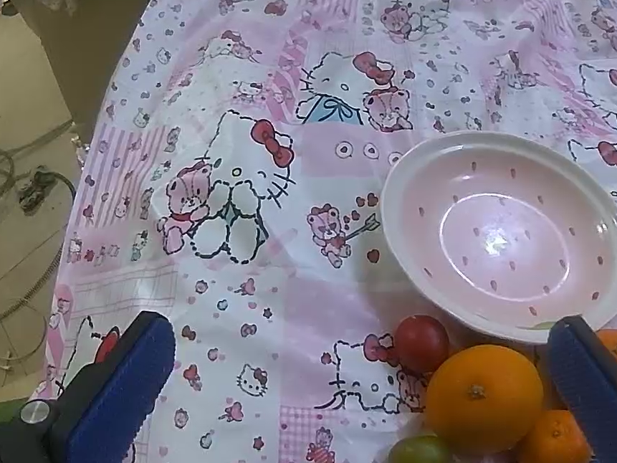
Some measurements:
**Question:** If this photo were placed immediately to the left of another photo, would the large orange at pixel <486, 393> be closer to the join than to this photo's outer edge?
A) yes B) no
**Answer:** A) yes

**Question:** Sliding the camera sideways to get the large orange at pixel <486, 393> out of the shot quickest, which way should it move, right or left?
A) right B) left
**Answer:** B) left

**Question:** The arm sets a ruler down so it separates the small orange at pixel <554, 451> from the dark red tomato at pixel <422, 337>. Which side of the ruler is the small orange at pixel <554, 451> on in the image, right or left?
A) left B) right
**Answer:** B) right

